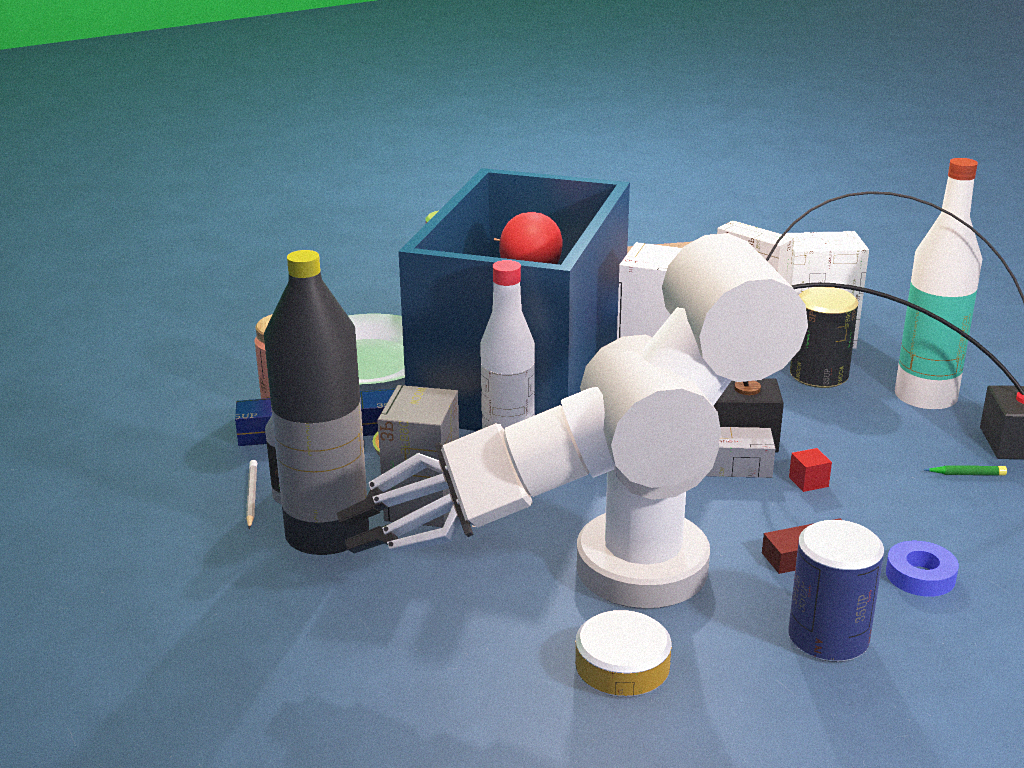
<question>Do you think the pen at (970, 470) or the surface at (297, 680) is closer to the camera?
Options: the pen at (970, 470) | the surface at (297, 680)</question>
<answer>the surface at (297, 680)</answer>
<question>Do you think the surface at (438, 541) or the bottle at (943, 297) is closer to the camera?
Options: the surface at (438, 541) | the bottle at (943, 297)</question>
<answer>the surface at (438, 541)</answer>
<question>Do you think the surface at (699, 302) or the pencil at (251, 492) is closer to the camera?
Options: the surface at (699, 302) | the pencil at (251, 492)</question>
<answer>the surface at (699, 302)</answer>
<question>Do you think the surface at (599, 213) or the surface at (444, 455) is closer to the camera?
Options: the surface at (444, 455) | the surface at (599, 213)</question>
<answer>the surface at (444, 455)</answer>
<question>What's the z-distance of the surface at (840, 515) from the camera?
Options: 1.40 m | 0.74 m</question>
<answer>1.40 m</answer>
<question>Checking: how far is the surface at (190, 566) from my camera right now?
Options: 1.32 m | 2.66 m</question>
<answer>1.32 m</answer>
